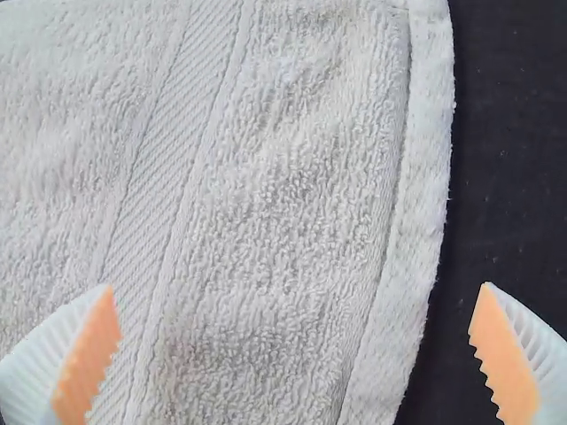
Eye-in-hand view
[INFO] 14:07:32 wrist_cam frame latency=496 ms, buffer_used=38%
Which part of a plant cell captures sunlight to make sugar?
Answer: The chloroplast
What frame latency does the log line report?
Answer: The log line reports a frame latency of 496 ms.
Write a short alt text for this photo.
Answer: A pale terry towel lies on a dark surface, with two gripper fingers at the lower corners.
Work out how far the towel at (x=266, y=204) is from the camera's viewpoint. (Unit: inches) Return JSON.
Answer: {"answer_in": 5.6}
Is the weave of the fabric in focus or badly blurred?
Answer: Mostly in focus
Next, the distance between the point at (x=342, y=38) and the towel at (x=266, y=204). (Unit: inches) Return JSON.
Answer: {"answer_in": 2.5}
Check whether the distance from the camera to the point at (x=454, y=104) is below 8 inches. Return JSON.
Answer: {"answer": true}
Please tell me the depth of the point at (x=171, y=268) as seen from the camera. (Unit: inches) Return JSON.
Answer: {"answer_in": 5.4}
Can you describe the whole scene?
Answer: A whitish-grey towel with a woven band and a hemmed edge covers most of the view. It rests on a dark surface, which shows along the right side. Two ribbed white and orange gripper fingers poke in from the lower left and lower right.
